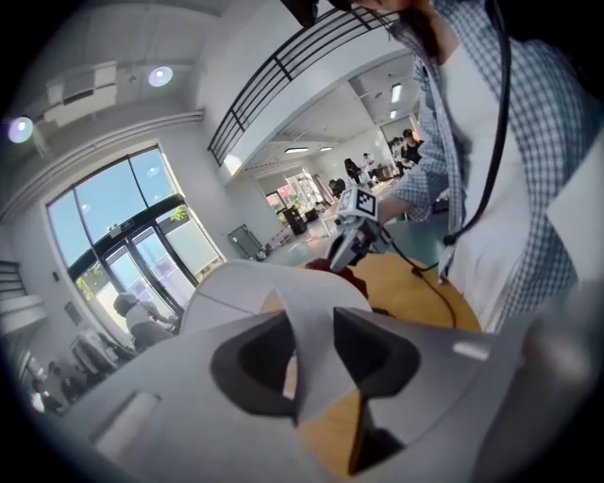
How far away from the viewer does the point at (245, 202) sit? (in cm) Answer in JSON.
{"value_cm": 363.8}
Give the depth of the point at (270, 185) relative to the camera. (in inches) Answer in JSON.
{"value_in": 170.2}
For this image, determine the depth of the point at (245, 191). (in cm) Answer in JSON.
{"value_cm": 366.1}
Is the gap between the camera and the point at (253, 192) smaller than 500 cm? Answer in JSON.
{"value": true}
